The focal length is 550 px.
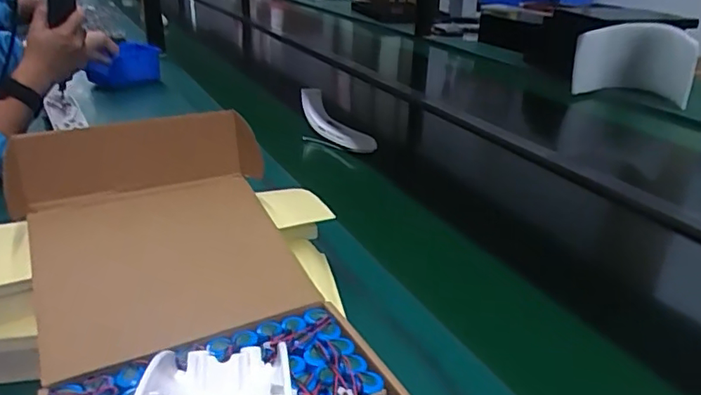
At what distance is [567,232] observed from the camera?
2.00 m

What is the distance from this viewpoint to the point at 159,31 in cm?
153.5

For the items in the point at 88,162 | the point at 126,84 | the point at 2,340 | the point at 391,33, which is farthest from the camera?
the point at 391,33

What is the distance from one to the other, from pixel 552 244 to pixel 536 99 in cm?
83.6

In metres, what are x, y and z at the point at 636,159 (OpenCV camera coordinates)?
(0.678, -0.089, 1.297)

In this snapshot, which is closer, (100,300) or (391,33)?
(100,300)

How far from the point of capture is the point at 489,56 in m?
1.73

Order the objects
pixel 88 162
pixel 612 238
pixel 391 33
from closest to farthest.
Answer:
pixel 88 162 < pixel 612 238 < pixel 391 33

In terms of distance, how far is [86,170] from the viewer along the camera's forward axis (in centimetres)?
49.3

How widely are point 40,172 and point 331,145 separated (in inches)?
21.65

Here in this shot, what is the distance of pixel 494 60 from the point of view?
1709 millimetres

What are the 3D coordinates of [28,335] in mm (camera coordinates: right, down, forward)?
(-244, 105, 415)

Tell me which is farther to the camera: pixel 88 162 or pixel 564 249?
pixel 564 249

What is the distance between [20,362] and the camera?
0.42m

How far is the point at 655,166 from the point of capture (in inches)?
50.49

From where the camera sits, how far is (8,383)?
428 millimetres

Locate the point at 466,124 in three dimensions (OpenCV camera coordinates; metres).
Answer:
(0.225, -0.142, 1.058)

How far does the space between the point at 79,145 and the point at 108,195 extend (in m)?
0.05

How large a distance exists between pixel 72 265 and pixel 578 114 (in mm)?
1094

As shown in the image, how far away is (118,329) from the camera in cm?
50.4

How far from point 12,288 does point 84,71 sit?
91.1 cm

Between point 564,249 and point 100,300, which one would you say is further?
point 564,249

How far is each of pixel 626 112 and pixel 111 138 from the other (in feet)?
3.67
